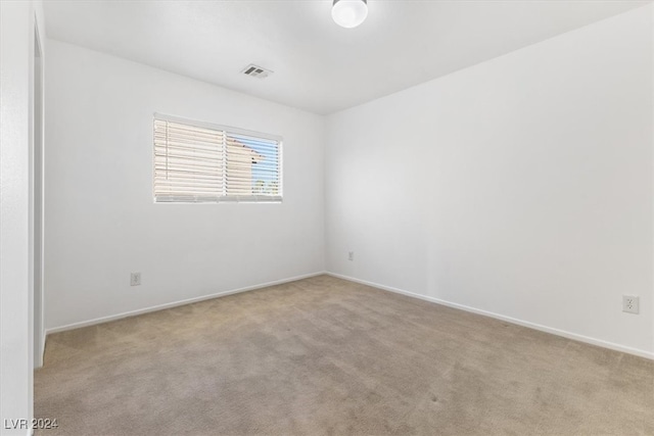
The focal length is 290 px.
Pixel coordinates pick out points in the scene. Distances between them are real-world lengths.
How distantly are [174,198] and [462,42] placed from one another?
3.21m

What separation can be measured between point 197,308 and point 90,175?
1.63 metres

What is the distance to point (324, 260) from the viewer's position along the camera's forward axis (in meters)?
4.70

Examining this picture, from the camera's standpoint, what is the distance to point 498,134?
280cm

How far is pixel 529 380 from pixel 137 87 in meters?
4.07

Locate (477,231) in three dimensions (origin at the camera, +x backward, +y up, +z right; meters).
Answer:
(-2.97, -0.14, 1.54)

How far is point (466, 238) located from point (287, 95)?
2776 millimetres

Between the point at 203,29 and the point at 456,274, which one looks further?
the point at 456,274

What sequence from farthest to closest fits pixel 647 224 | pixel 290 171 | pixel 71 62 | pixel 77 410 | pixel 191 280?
pixel 290 171 > pixel 191 280 > pixel 71 62 > pixel 647 224 > pixel 77 410

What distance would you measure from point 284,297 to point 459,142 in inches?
104

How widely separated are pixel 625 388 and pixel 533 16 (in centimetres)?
259

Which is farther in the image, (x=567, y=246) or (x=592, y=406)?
(x=567, y=246)

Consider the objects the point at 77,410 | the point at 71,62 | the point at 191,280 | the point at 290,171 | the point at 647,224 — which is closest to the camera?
the point at 77,410

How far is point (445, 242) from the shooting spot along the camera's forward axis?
322 cm

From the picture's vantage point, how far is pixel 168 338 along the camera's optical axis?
2.39 m

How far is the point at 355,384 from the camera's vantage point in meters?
1.77

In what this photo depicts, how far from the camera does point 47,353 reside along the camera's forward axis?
6.94 ft

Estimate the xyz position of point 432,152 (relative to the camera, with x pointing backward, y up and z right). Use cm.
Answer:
(-331, 75, 121)

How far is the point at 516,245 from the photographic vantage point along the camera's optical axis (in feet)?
8.89

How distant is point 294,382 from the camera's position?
1.80 meters

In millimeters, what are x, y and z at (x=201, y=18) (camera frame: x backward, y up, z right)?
(-2215, 1521, -956)

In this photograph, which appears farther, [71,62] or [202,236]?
[202,236]

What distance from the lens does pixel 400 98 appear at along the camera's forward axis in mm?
3623
